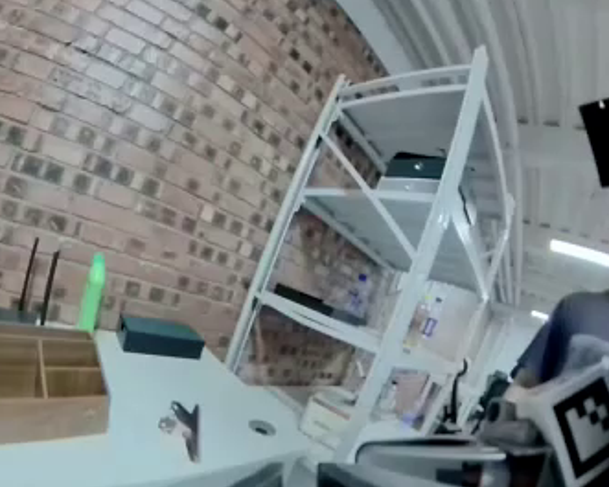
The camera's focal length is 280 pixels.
What's the camera depth reading for the spot at (536, 410)? (in cm)

14.5

Checking: how far is the metal spring clip from my camera right now? (in cm)

39.5

Where in the image do you see a wooden compartment box, and how far from the camera (in cm)?

(39, 381), 26.1 cm

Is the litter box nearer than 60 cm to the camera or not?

not found

